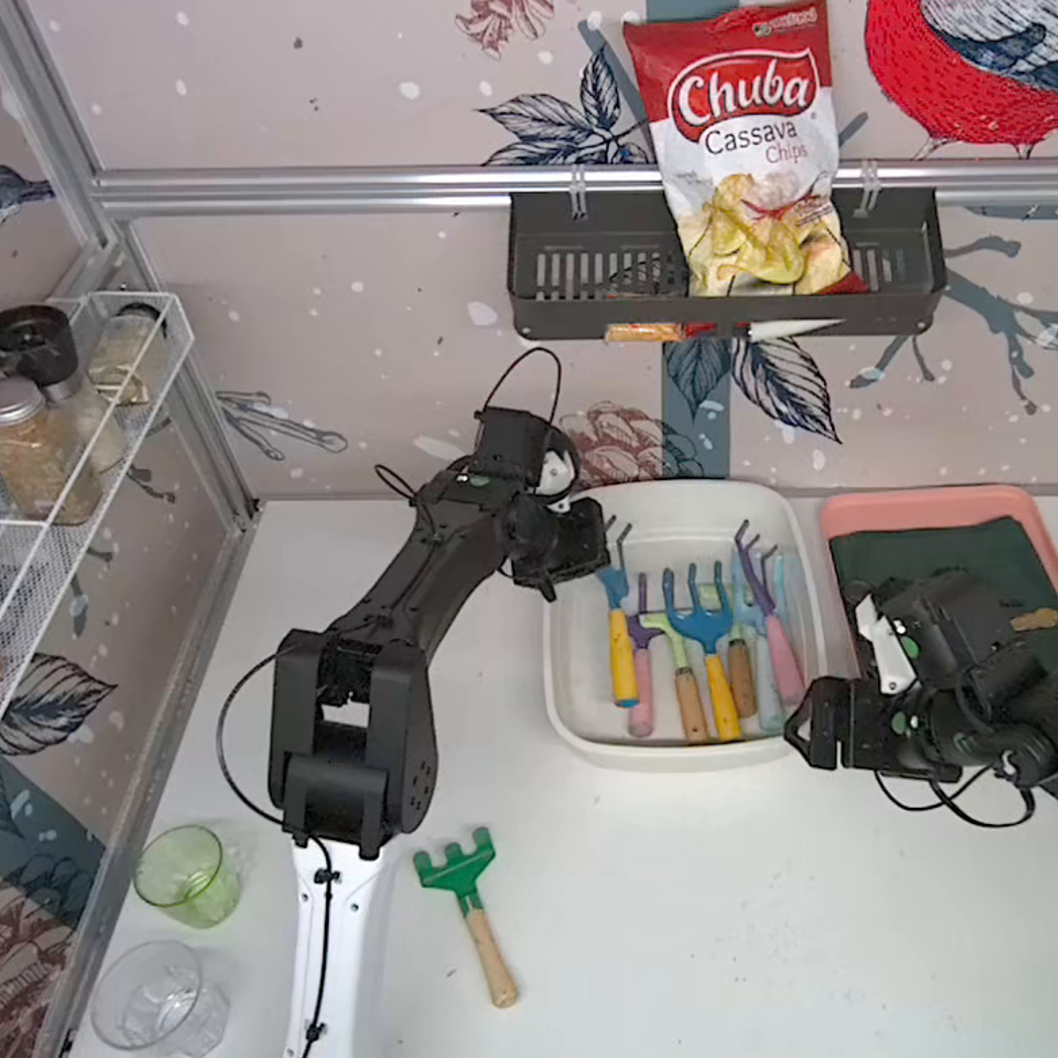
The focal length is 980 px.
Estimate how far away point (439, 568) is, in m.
0.700
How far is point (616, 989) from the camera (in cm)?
85.3
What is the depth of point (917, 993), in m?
0.850
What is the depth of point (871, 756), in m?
0.701
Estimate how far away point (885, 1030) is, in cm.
83.3
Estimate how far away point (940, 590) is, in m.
0.608
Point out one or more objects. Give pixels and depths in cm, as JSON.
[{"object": "dark green small rake", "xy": [460, 870], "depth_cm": 92.1}, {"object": "dark green cloth", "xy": [957, 566], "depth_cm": 115.0}]
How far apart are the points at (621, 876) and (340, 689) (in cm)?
37.6
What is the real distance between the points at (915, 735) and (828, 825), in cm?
30.5
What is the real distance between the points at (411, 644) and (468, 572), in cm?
11.6
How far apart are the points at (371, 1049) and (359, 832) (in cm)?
16.9
